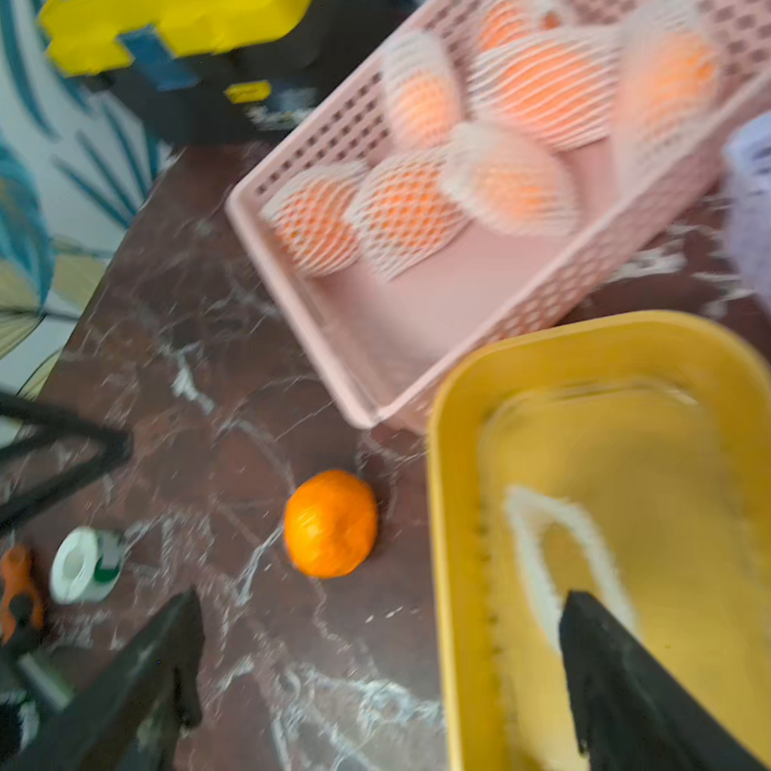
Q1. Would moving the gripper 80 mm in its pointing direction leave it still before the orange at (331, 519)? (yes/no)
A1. Yes

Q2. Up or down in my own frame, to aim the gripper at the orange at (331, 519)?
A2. Down

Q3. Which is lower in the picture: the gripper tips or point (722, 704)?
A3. Point (722, 704)

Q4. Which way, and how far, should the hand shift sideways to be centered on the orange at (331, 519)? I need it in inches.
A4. 1.2 in left

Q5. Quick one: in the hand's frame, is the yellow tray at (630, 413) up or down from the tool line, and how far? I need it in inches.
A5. 2.8 in down

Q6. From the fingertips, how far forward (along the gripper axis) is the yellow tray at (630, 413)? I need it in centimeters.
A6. 17.8 cm

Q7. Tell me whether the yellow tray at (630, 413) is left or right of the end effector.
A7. Right

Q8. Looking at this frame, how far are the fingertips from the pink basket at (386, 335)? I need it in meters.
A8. 0.294 m

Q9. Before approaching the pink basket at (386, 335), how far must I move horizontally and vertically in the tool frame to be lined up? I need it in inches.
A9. 0.2 in right, 2.8 in down

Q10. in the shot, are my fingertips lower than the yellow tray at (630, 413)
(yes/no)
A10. Yes

